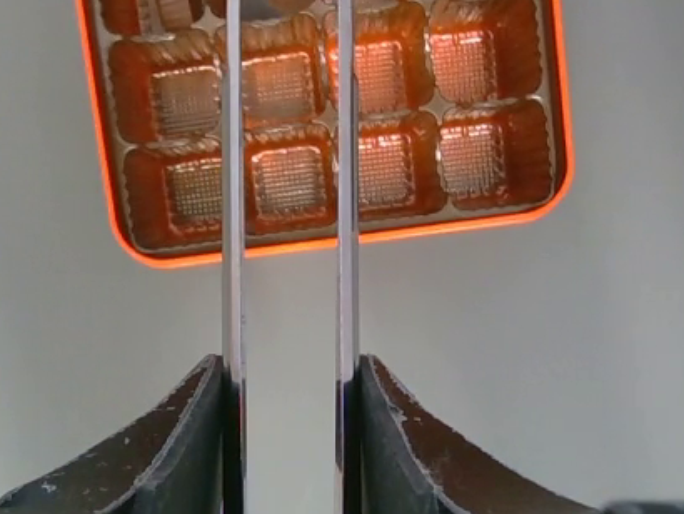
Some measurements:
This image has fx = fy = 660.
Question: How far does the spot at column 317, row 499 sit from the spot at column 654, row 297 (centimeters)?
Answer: 19.3

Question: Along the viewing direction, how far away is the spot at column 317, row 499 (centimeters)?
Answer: 32.3

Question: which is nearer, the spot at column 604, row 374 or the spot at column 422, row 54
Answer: spot at column 422, row 54

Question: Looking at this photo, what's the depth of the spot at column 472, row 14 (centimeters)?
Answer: 28.8

